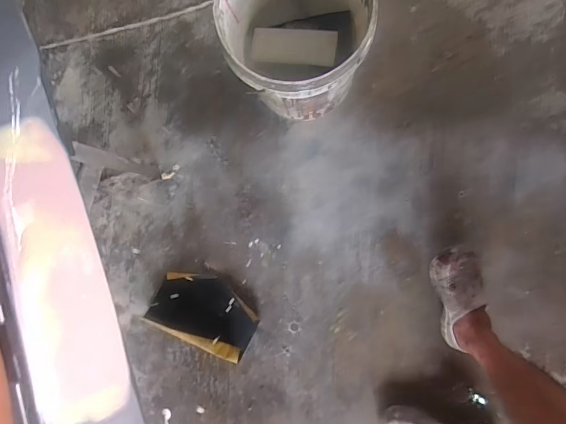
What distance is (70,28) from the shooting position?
1.18 m

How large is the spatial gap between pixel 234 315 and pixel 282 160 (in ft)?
1.41

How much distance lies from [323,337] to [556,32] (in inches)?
39.09

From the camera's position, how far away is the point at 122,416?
0.27 metres

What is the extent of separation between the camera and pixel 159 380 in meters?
1.06

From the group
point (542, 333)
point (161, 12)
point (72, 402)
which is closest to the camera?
point (72, 402)

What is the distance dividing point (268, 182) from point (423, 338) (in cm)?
56.1

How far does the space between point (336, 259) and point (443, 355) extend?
35.3 cm

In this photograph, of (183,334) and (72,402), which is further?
(183,334)

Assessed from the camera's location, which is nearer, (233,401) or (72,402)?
(72,402)

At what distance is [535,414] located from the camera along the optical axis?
604 mm

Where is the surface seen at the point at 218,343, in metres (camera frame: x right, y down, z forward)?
(-0.166, 0.339, 1.003)

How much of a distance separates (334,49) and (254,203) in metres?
0.43

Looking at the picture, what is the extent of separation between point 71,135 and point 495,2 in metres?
1.23

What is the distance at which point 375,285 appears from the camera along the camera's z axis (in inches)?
39.38

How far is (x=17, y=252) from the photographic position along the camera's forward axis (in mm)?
249

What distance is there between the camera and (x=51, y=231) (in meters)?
0.27

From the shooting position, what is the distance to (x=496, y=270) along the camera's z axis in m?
0.97

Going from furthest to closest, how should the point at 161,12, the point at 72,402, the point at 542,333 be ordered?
the point at 161,12, the point at 542,333, the point at 72,402

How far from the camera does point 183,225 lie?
1063mm

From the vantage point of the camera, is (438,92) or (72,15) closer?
(438,92)

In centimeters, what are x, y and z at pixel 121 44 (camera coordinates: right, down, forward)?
(-46.9, -48.7, 113.6)

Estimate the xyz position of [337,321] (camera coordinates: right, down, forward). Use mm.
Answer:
(141, 282, 1000)
